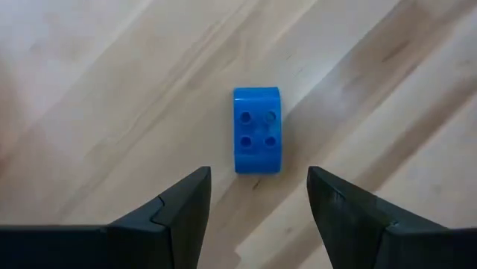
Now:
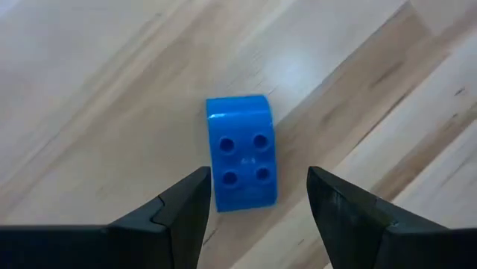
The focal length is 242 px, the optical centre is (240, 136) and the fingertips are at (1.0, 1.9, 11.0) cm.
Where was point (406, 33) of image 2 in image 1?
[410, 17]
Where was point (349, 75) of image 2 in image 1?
[362, 54]
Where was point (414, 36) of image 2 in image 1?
[418, 18]
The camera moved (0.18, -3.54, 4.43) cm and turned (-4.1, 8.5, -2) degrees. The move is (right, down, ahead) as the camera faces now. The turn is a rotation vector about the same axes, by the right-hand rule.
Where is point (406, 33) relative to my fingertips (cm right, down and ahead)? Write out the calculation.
In image 1: (410, 17)
Lens distortion: small
With the camera's turn undone = (410, 17) rotated by (4.1, -8.5, 2) degrees = (370, 12)
Shift in x = 370 - 406 = -36 px
Pixels from centre = 370 - 240 = 130 px
Depth = (focal length * move right - pixels from centre * move ahead) / shift = (242 * 0.18 - 130 * 4.43) / (-36) = (43.56 - 575.9) / (-36) = -532.34 / (-36) = 14.8 cm
Right of the camera: about 10.3 cm
Down from the camera: about -6.4 cm
Offset = (right, down, depth) - fingertips = (10.3, -6.4, 14.8) - (1.0, 1.9, 11.0) = (9.3, -8.3, 3.8) cm
Is that point where the fingertips would close? no
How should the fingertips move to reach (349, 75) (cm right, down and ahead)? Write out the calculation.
In image 1: (362, 54)
Lens distortion: small
With the camera's turn undone = (362, 54) rotated by (4.1, -8.5, 2) degrees = (325, 44)
Shift in y = 44 - 75 = -31 px
Pixels from centre = 44 - 136 = -92 px
Depth = (focal length * move down - pixels from centre * move ahead) / shift = (242 * (-3.54) - (-92) * 4.43) / (-31) = (-856.68 - (-407.56)) / (-31) = -449.12 / (-31) = 14.5 cm
Right of the camera = (x - centre x) * depth / focal length = (349 - 240) * 14.5 / 242 = 6.5 cm
Down from the camera = (y - centre y) * depth / focal length = (75 - 136) * 14.5 / 242 = -3.7 cm
Offset = (right, down, depth) - fingertips = (6.5, -3.7, 14.5) - (1.0, 1.9, 11.0) = (5.5, -5.6, 3.5) cm
Is that point where the fingertips would close? no
